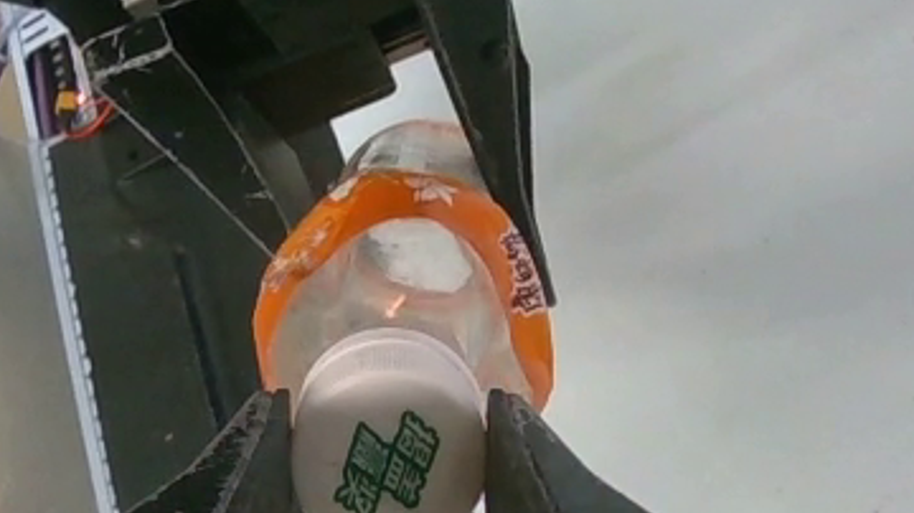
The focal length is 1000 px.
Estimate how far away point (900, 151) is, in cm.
37.6
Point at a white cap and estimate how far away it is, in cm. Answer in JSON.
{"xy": [392, 405], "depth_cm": 13.8}
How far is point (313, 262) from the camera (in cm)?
19.4
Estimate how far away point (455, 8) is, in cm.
23.2
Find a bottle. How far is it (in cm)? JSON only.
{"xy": [402, 300], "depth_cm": 17.5}
